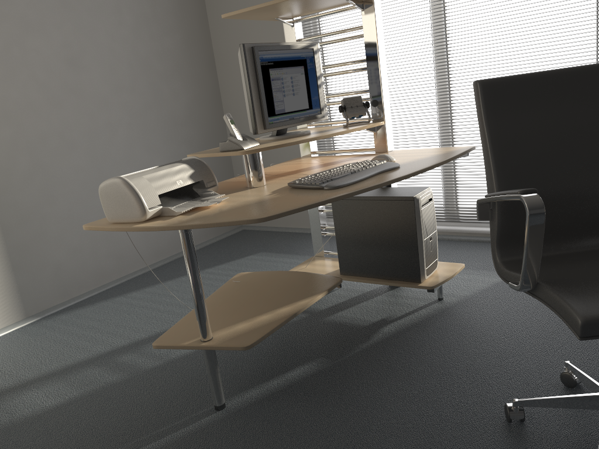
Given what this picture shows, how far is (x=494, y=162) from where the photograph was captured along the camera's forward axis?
5.07 feet

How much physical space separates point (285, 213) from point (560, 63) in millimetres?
2133

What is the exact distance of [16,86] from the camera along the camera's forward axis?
294 cm

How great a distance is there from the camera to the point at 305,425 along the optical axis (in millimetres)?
1752

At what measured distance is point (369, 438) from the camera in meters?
1.64

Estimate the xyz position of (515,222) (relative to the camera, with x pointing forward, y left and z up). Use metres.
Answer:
(1.56, -0.65, 0.01)

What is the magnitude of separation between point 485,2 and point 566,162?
73.6 inches

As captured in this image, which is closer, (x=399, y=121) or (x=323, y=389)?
(x=323, y=389)

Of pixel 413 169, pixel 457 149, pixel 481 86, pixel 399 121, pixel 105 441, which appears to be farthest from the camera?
pixel 399 121

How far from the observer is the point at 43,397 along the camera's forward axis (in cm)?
217

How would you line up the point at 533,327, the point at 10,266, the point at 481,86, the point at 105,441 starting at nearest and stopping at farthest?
the point at 481,86 < the point at 105,441 < the point at 533,327 < the point at 10,266

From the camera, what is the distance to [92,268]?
337 cm

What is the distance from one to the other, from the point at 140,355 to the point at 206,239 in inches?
72.0

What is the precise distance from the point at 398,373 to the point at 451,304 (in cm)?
66

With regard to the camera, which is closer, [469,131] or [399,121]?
[469,131]

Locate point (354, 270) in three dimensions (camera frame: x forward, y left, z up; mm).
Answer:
(2655, -280, -238)

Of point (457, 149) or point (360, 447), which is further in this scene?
point (457, 149)

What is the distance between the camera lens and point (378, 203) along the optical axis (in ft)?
8.08

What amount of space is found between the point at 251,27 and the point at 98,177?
160 cm

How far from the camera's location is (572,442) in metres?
1.50

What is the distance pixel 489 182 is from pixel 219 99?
3086mm

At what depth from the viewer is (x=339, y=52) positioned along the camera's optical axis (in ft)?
12.3

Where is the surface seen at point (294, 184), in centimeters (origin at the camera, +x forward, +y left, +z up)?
(196, 2, 15)
